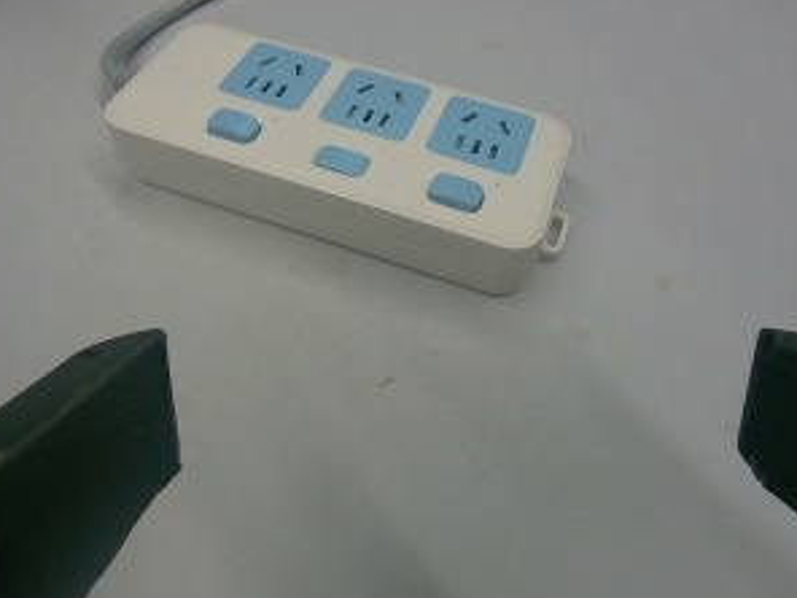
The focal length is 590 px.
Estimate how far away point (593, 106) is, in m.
0.27
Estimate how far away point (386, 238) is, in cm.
20.4
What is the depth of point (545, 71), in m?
0.28
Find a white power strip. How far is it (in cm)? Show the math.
Pixel: (348, 152)
Edges: (123, 90), (566, 218)
Size in the image = √((566 - 123)² + (218 - 90)²) = 461 px
Actual size ≈ 17.4 cm
Depth = focal length × actual size / size in the image = 590 × 17.4 / 461 = 22.3 cm
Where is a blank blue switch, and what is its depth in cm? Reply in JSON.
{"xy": [456, 192], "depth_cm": 19.4}
